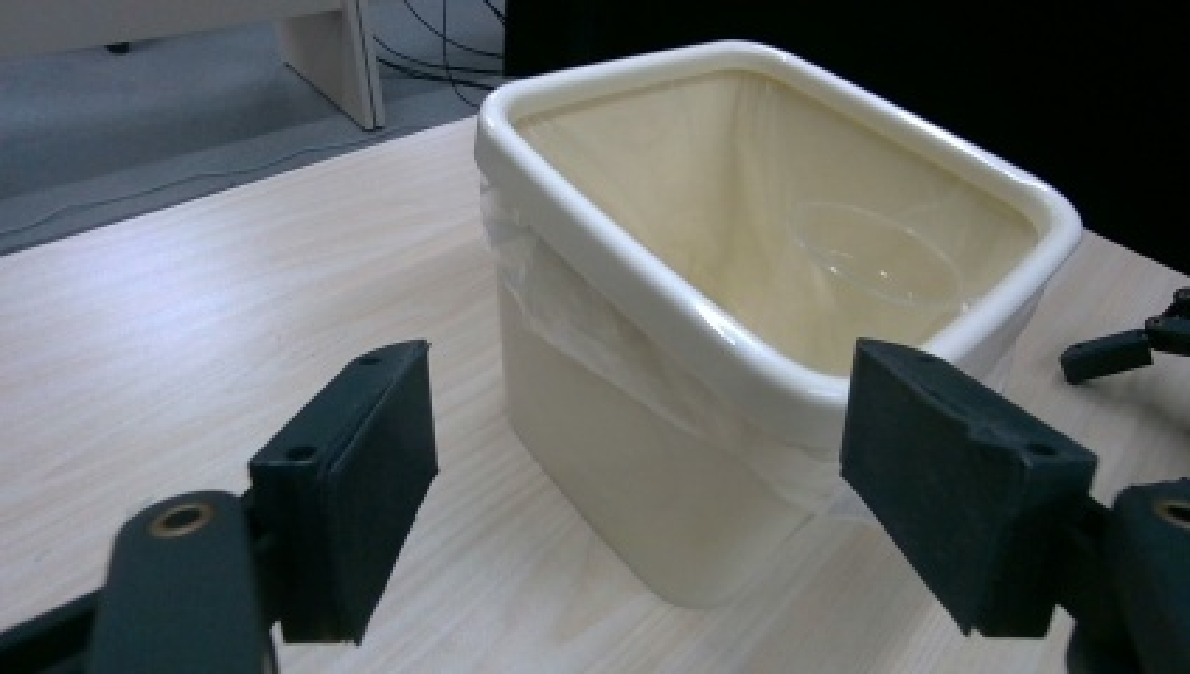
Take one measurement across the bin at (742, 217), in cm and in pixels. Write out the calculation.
Physical size: about 21.0 cm
Edges: (516, 434), (898, 107)
Size in the image = sqrt((898 - 516)^2 + (434 - 107)^2) = 503 px
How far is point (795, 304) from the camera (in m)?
0.308
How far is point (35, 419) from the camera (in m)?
0.271
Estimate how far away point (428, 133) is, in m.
0.480
